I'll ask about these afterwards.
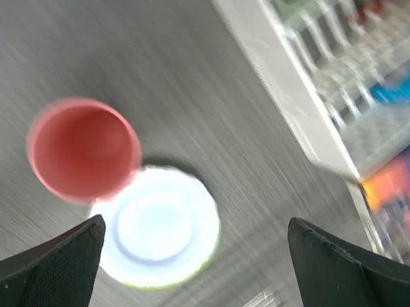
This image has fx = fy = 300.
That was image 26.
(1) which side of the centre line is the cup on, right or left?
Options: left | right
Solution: left
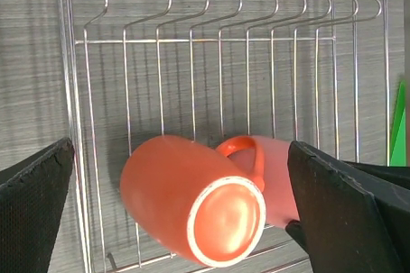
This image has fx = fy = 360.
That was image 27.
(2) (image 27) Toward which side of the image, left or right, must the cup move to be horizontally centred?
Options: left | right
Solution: left
